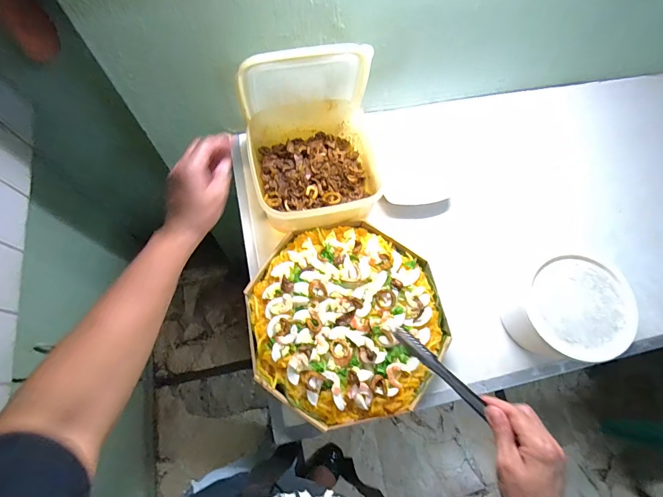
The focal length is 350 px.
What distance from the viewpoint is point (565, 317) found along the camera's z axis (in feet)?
1.726

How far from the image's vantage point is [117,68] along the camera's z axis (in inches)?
20.36

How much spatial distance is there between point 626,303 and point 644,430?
109.4 centimetres

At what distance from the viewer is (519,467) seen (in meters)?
0.343

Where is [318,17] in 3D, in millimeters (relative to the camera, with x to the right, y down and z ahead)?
(-19, -343, 520)

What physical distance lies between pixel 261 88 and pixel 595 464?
148.5cm

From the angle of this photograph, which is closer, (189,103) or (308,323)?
(308,323)

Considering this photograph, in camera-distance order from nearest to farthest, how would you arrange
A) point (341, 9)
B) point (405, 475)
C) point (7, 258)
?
point (341, 9) → point (7, 258) → point (405, 475)

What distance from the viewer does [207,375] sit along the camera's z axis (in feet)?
3.998

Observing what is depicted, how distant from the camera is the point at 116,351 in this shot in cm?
31.2

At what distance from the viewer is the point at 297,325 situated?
0.532 m

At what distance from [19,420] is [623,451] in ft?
5.443

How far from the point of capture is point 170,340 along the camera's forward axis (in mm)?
1211

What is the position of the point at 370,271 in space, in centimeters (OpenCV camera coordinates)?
(6.2, 3.8, 56.3)

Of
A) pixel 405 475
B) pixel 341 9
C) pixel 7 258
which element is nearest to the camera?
pixel 341 9

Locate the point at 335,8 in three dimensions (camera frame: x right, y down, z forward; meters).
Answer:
(0.005, -0.350, 0.514)

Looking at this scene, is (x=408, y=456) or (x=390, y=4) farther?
(x=408, y=456)

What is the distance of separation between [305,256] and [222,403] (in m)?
0.896

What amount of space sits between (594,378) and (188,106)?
1443 mm

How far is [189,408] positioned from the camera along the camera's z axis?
1.181 metres

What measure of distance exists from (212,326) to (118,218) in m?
0.474

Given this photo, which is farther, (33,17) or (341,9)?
(33,17)

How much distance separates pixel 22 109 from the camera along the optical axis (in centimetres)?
66.0
